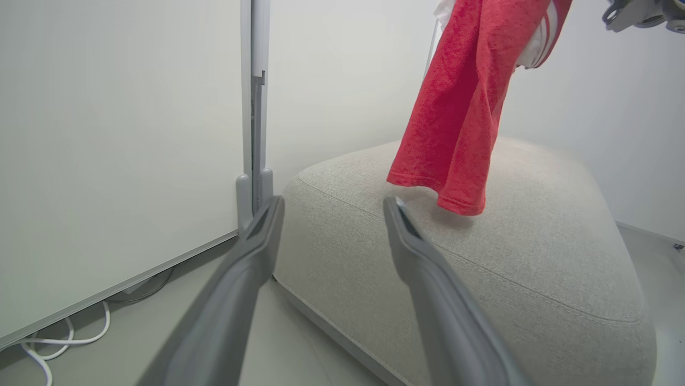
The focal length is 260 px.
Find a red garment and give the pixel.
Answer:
(460, 108)

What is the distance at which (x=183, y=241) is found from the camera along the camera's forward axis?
604 millimetres

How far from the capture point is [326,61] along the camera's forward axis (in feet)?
2.529

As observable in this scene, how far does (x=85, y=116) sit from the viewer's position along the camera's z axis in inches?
15.36

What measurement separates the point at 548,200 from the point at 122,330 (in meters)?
0.830

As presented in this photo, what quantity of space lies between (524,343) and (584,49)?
3.899 feet

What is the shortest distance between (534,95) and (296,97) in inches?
39.03

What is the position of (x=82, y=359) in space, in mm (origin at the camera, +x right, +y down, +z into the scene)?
(-474, 318, 439)

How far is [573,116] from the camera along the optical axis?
3.298ft

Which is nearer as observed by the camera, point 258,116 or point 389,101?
point 258,116

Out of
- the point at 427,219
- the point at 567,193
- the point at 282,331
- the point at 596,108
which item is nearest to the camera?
the point at 427,219

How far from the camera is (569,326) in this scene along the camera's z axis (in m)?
0.248

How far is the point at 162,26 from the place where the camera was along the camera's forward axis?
0.435m

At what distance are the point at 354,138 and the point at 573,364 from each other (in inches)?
35.22

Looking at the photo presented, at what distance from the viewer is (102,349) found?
46.3 centimetres

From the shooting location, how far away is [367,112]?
1043 millimetres

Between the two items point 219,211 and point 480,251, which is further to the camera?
point 219,211

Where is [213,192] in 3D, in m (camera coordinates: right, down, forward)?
(-0.314, 0.018, 0.628)
